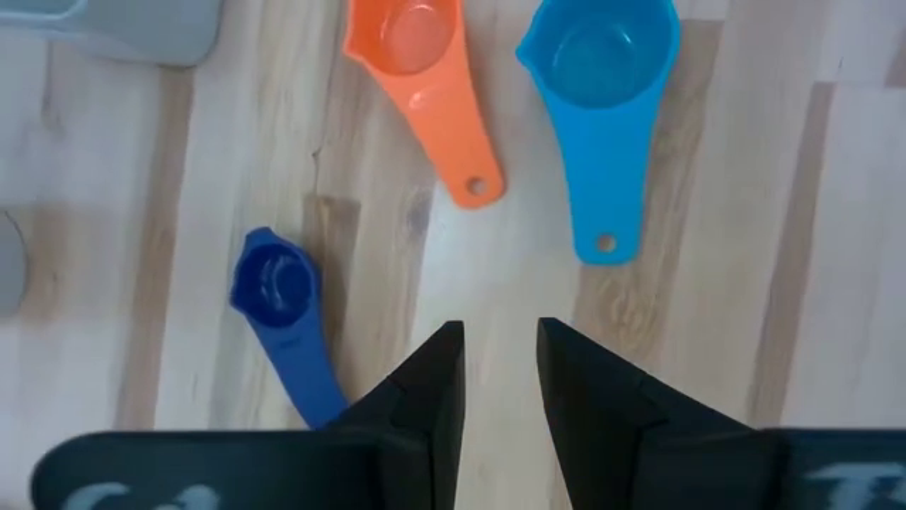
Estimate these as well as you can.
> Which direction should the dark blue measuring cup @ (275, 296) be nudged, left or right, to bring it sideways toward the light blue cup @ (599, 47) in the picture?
right
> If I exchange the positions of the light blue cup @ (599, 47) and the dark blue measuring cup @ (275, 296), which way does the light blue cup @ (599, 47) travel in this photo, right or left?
left
